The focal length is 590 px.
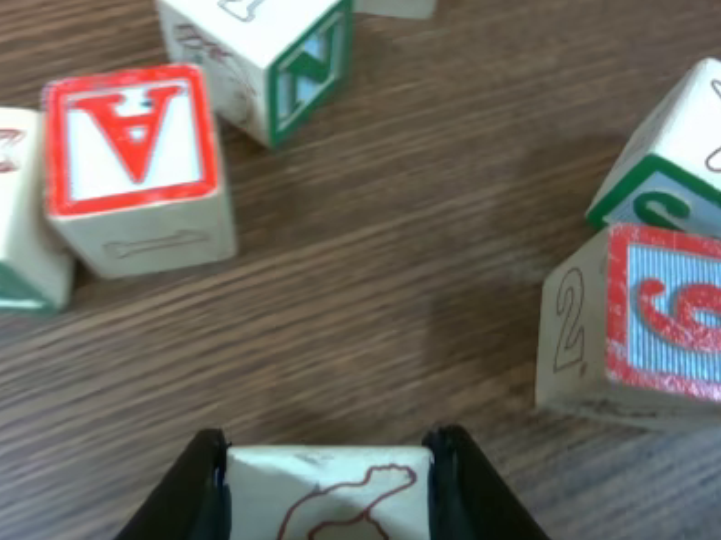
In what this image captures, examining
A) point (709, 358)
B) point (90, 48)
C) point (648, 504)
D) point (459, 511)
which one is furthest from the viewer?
point (90, 48)

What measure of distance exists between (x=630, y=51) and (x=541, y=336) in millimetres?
88

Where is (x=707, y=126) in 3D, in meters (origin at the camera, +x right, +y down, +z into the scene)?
(0.067, -0.028, 0.116)

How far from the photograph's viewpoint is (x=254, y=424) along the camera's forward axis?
11.9 cm

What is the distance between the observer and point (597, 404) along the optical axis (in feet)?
0.371

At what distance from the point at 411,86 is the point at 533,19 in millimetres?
43

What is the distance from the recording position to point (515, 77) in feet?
0.508

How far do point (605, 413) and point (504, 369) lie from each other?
21 millimetres

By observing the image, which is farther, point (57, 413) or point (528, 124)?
point (528, 124)

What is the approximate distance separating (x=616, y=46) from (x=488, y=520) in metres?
0.142

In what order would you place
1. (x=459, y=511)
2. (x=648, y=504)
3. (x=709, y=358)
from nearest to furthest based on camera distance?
(x=459, y=511) → (x=709, y=358) → (x=648, y=504)

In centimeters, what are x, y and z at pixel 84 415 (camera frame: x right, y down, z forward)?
(-5.5, 2.9, 11.7)

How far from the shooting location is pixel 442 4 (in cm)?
16.2

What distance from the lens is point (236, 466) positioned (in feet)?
0.285

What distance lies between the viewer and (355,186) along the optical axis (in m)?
0.139

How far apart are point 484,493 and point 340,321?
60mm

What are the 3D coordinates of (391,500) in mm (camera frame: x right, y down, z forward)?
(4, 33, 87)

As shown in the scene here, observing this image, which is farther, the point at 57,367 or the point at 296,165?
the point at 296,165

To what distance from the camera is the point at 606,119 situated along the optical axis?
0.153 m

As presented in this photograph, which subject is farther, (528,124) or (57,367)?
(528,124)

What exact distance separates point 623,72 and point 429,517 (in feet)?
0.423

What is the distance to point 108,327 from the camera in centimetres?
12.3

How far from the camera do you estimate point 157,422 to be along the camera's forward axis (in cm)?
11.8
